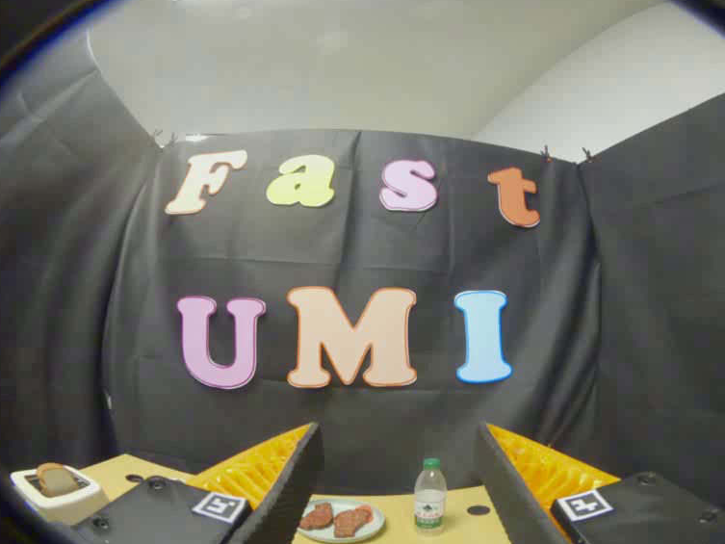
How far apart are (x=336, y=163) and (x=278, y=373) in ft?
2.696

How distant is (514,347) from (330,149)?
40.06 inches

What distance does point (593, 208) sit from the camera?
979 mm

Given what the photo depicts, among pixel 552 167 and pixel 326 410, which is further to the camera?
pixel 552 167

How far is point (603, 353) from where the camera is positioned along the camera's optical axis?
31.61 inches

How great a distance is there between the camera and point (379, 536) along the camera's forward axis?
0.421 meters

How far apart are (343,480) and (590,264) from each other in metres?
1.179

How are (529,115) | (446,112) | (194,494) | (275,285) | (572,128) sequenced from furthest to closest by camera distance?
(446,112) → (529,115) → (572,128) → (275,285) → (194,494)

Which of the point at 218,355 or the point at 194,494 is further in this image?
the point at 218,355

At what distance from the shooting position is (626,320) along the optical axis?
738 millimetres

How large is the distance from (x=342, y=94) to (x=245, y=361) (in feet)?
7.981

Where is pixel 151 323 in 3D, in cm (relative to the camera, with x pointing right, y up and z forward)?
(-74.4, -17.1, 90.9)

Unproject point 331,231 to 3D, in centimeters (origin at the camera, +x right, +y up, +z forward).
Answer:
(-9.9, 14.6, 98.5)

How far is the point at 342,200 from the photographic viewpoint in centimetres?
102.2

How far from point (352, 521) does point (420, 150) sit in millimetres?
1314

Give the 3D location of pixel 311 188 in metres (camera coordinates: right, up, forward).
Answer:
(-0.181, 0.332, 1.050)

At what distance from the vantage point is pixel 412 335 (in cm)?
87.2

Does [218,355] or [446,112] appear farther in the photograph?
[446,112]

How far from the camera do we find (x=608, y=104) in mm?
1007

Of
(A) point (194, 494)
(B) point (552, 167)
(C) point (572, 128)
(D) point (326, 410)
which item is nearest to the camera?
(A) point (194, 494)

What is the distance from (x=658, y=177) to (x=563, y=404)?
94.6 cm

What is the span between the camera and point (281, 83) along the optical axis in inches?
81.34

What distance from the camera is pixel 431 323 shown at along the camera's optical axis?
88.3 centimetres
